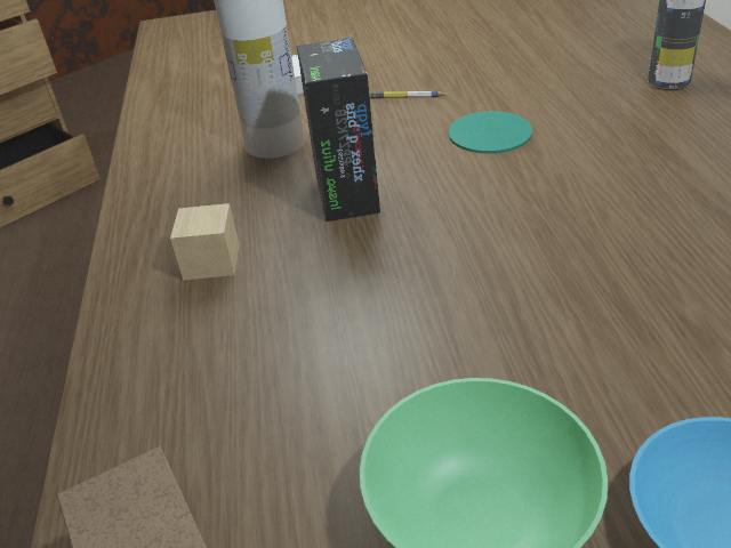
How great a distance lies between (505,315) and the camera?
0.667m

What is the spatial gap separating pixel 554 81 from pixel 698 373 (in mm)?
550

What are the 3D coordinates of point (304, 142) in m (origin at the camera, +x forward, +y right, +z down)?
(0.955, -0.078, -0.167)

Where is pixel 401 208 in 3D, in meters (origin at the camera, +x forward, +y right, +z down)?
(0.816, 0.039, -0.071)

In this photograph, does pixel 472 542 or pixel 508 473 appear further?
pixel 508 473

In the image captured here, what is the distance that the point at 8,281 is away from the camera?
6.126ft

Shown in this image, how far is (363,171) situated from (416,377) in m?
0.252

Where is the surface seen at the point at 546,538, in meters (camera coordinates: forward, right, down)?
(0.484, 0.117, 0.170)

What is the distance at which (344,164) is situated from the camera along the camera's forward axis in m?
0.769

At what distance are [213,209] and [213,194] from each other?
12.8 cm

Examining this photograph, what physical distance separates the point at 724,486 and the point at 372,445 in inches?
9.42

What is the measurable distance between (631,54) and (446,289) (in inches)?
22.83

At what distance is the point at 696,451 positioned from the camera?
51.4 centimetres

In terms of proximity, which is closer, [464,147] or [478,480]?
[478,480]

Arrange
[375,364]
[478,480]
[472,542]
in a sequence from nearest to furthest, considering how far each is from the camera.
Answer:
1. [472,542]
2. [478,480]
3. [375,364]

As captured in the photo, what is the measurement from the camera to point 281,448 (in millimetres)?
574

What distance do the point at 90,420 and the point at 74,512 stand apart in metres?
0.178

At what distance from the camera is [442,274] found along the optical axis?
0.720 m

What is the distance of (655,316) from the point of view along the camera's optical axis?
649 mm

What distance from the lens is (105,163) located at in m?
2.304

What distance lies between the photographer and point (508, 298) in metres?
0.685

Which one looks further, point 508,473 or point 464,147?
point 464,147

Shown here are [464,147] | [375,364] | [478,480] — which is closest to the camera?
[478,480]
